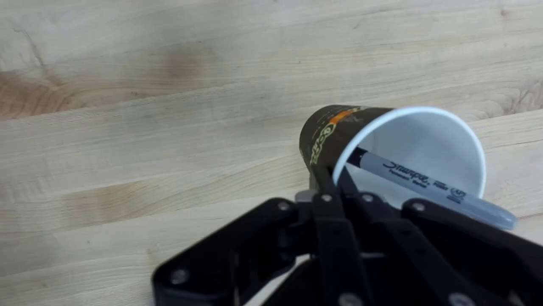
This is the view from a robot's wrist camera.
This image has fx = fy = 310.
The grey marker located at (415,180) and pixel (50,184) differ in depth, and the closer of them is the grey marker located at (415,180).
Seen from the camera, pixel (521,34) lies at a depth of 12.5 inches.
Measured in 3D, the distance from pixel (6,88) to the grey marker located at (415,180) is 13.9 inches.
Out of pixel (405,170) and pixel (33,246), closest to the camera is pixel (405,170).
From where the picture was taken, pixel (484,41) is about 12.5 inches away.
